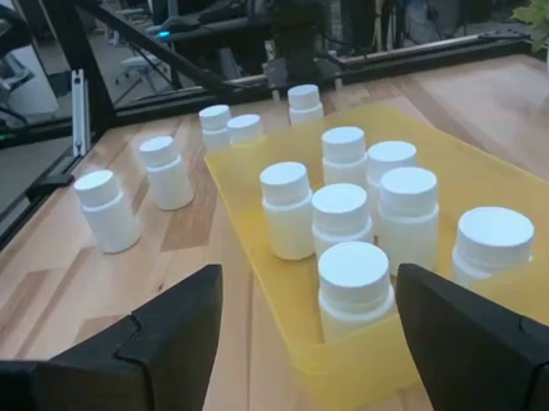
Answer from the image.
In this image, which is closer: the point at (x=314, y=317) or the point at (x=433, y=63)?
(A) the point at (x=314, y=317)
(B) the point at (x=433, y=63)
A

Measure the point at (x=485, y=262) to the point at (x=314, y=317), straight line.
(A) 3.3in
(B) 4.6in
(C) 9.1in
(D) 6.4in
B

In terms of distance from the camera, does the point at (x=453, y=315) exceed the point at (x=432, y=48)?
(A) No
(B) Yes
A

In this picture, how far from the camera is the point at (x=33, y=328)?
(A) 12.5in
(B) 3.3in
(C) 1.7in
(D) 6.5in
A

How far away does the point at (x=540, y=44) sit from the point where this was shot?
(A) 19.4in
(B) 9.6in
A

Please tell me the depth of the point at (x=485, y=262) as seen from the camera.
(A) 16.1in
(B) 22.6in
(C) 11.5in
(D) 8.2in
D

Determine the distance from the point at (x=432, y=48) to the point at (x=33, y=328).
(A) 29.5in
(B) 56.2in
A

